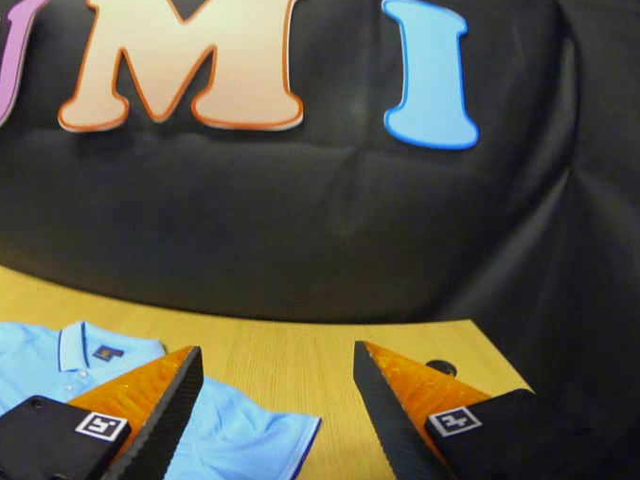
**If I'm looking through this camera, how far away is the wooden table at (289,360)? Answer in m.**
I'd say 0.388 meters.

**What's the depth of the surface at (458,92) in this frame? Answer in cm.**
Roughly 40.0 centimeters.

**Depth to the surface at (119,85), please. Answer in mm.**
It's roughly 292 millimeters from the lens.

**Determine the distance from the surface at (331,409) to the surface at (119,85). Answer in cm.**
54.4 centimeters or so.

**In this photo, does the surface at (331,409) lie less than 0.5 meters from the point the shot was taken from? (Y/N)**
Y

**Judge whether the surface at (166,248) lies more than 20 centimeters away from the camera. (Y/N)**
Y

